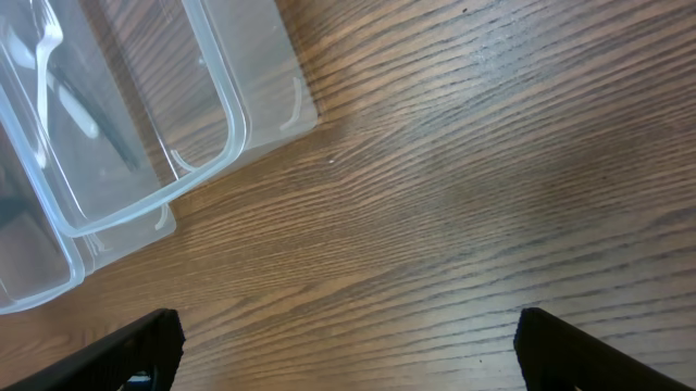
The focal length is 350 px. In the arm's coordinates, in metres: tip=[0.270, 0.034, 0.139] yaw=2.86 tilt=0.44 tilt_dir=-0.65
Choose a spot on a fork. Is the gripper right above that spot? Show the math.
Fork: at (45, 15)
Spot straight below the gripper: (439, 192)
Gap right in the picture ≈ -0.397 m
Gap up in the picture ≈ 0.137 m
Picture right, in the arm's axes = (cos(yaw), sin(yaw)) = (cos(2.86), sin(2.86)) = (-0.961, 0.278)
Picture up, in the arm's axes = (-sin(yaw), cos(yaw)) = (-0.278, -0.961)
Move = gap right × picture right + gap up × picture up = -0.397 × (-0.961, 0.278) + 0.137 × (-0.278, -0.961) = (0.343, -0.242) m
New position = tip + move = (0.270, 0.034) + (0.343, -0.242) = (0.613, -0.208) m
Length of the move = √(0.343² + (-0.242)²) = 0.420 m
Lined up (within 0.02 m)? 0.420 ≥ 0.02, so no
